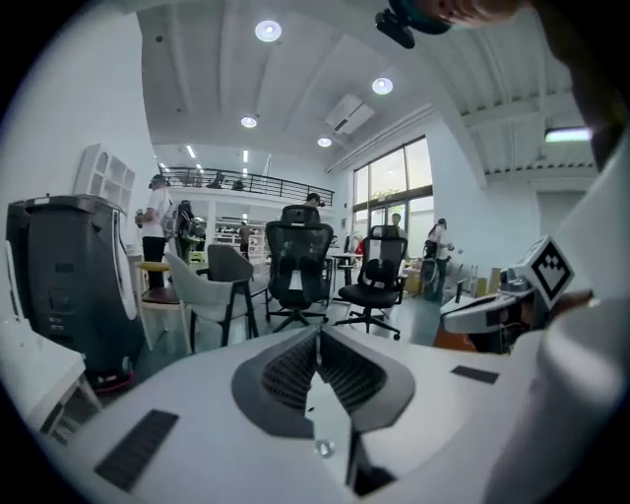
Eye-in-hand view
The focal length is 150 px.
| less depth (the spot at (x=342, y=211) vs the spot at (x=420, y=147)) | the spot at (x=420, y=147) |
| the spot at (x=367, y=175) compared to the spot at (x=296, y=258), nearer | the spot at (x=296, y=258) |
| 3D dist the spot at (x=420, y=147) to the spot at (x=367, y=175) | 235 cm |
